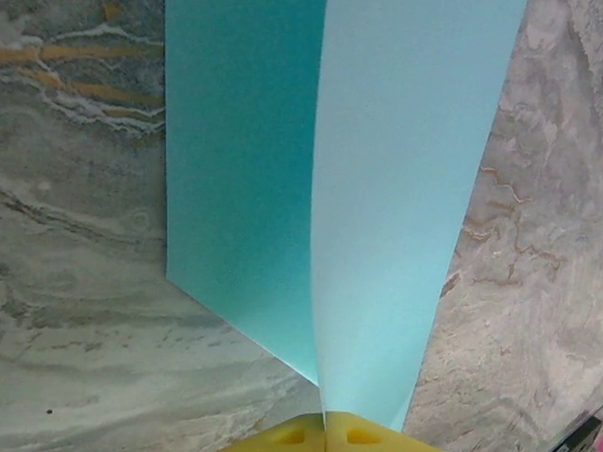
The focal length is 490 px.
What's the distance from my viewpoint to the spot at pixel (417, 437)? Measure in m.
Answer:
Its depth is about 0.205 m.
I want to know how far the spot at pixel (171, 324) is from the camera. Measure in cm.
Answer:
The spot at pixel (171, 324) sits about 10.2 cm away.
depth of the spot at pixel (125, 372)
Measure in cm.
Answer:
9.9 cm.
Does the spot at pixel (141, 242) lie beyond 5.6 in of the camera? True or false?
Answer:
False
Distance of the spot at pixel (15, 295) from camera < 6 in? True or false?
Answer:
True
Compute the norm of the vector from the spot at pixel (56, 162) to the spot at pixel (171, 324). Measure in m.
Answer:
I get 0.040 m.
